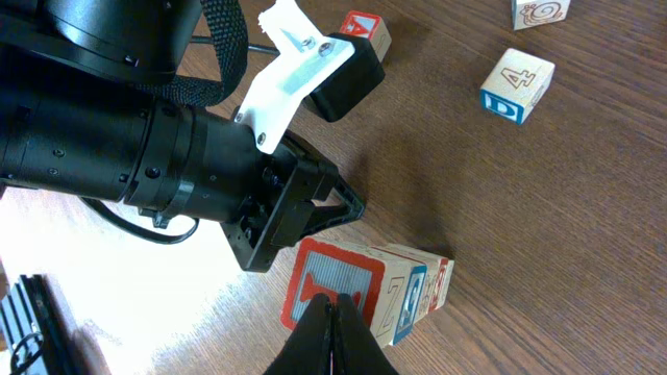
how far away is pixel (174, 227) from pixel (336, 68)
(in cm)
26.0 centimetres.
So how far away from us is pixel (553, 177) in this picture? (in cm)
21.3 centimetres.
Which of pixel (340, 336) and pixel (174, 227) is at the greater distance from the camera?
Pixel (174, 227).
